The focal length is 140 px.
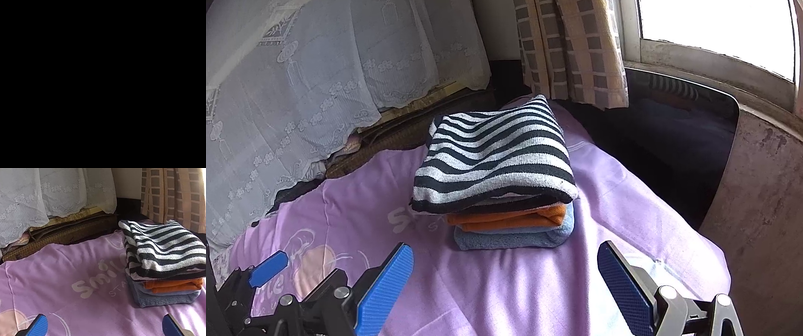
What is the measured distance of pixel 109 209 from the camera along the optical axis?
0.851 m

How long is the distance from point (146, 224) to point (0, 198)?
2.125ft

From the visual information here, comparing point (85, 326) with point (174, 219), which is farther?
point (174, 219)

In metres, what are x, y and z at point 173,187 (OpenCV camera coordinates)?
(0.294, -0.293, 0.504)

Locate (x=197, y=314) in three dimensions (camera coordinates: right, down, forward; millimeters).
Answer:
(230, 140, 256)

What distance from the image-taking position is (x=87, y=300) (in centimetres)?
33.7

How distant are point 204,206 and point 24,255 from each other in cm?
85.7

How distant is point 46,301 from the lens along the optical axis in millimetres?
341

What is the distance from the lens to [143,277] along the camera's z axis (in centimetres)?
22.9

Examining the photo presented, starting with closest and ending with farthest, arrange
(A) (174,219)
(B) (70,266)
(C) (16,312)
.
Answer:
(C) (16,312) < (B) (70,266) < (A) (174,219)

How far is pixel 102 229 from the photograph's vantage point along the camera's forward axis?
0.871 m

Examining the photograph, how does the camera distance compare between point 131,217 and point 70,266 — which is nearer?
point 70,266

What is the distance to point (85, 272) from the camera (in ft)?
1.399

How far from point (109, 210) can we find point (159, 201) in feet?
1.179

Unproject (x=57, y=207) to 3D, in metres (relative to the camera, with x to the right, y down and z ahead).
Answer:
(-0.230, -0.232, 0.659)

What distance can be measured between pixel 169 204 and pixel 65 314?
583 mm

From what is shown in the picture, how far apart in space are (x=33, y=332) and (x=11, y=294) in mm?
390

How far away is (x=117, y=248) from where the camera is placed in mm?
509

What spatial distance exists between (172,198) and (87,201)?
474 mm

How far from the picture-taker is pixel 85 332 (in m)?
0.256

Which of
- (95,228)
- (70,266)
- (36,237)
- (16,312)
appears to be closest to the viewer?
(16,312)

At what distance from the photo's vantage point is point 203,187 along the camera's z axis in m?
0.402

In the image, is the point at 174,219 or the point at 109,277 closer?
the point at 109,277
